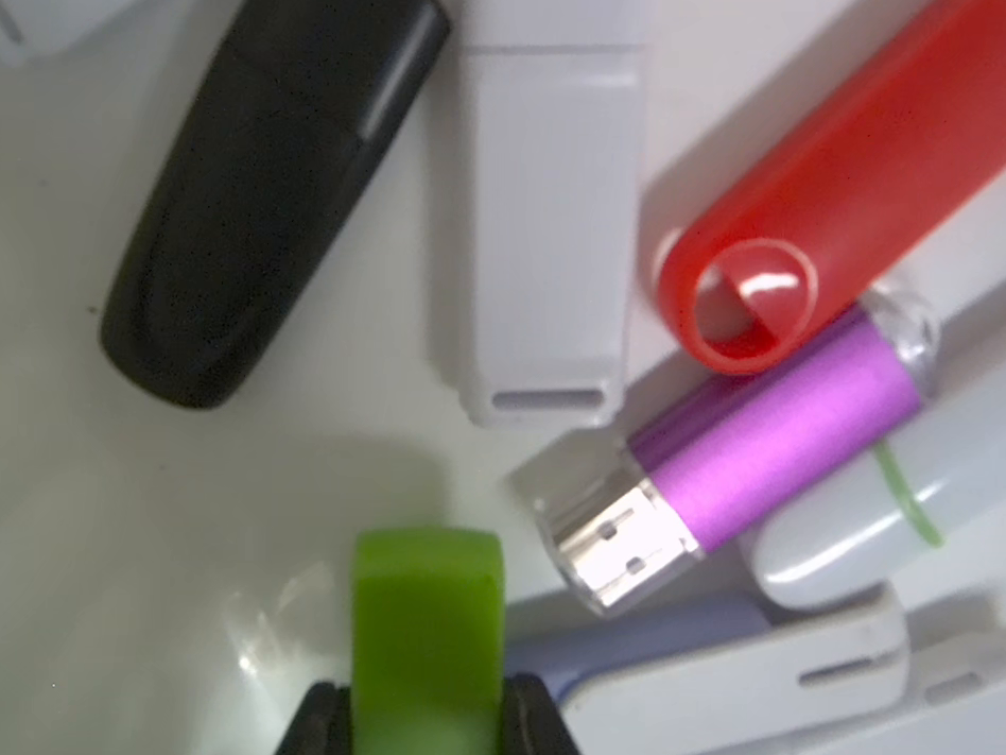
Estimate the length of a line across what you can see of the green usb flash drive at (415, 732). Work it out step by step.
Actual span ≈ 1.8 cm
Endpoints: (352, 732), (500, 733)
Span in pixels = √((500 - 352)² + (733 - 732)²) = 148 px
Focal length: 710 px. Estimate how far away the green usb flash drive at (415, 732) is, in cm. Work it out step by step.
Distance = focal length × actual span / span in pixels = 710 × 1.8 / 148 = 8.6 cm
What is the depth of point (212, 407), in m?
0.085
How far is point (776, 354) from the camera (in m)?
0.085
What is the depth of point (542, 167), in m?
0.078
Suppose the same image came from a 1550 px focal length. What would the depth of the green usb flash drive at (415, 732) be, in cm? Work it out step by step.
Distance = focal length × actual span / span in pixels = 1550 × 1.8 / 148 = 18.9 cm
